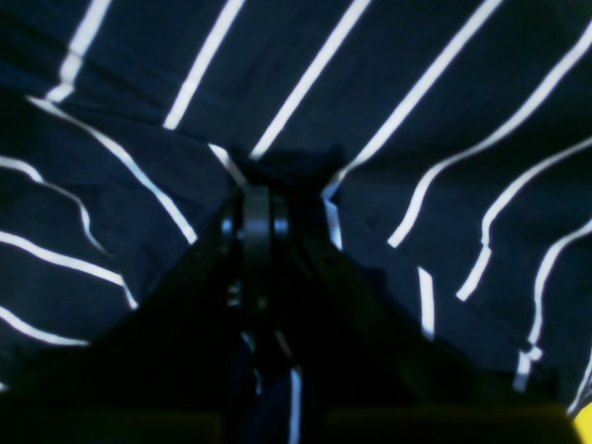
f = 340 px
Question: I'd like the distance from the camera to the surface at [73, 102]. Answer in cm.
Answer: Maybe 9.9 cm.

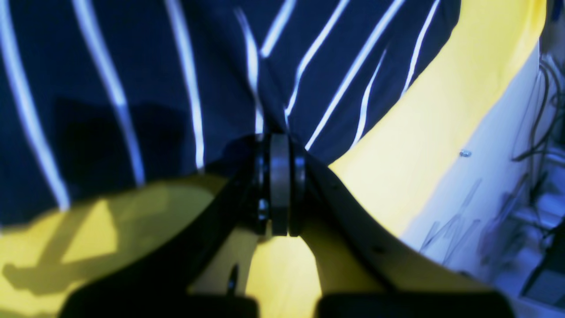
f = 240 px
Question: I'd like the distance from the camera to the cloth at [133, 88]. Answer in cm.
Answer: Maybe 9.8 cm.

